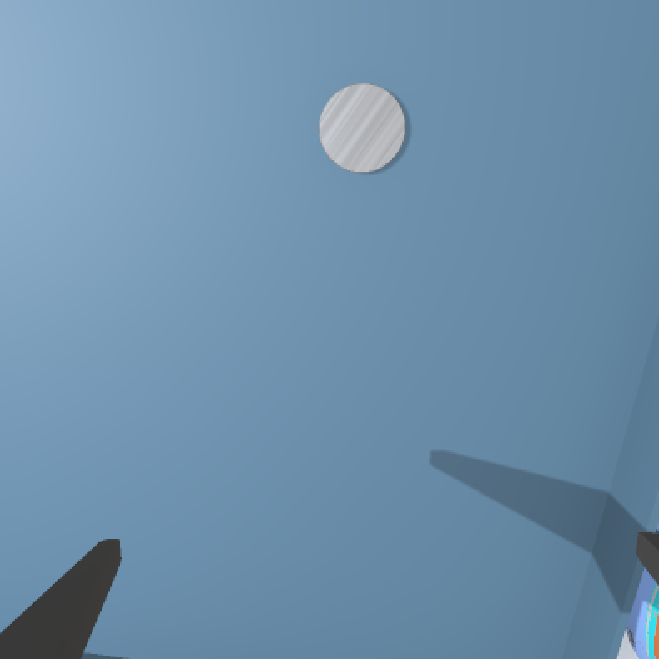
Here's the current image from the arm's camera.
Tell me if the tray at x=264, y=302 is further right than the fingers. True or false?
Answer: false
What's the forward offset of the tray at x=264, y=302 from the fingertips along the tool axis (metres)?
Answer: 0.070 metres
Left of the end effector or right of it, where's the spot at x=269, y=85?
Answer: left
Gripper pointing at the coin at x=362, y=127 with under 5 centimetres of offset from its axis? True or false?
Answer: false
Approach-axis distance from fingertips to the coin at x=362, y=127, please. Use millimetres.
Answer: 69 millimetres
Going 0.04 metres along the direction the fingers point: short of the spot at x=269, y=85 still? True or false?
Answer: true
